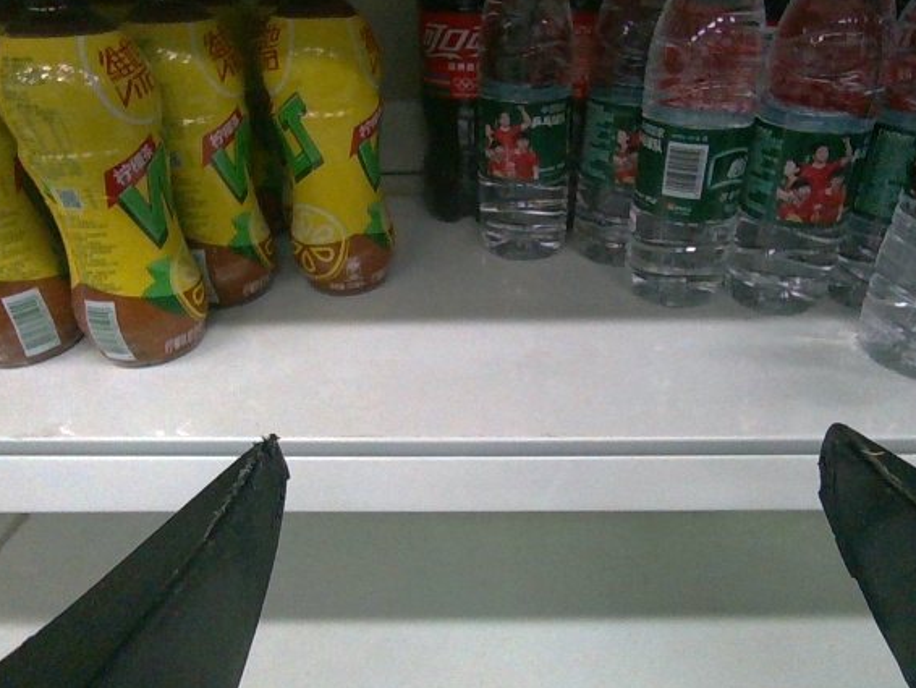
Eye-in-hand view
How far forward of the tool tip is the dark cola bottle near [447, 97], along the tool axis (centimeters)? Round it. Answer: 42 centimeters forward.
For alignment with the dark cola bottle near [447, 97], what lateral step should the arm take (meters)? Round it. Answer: 0.04 meters to the left, more or less.
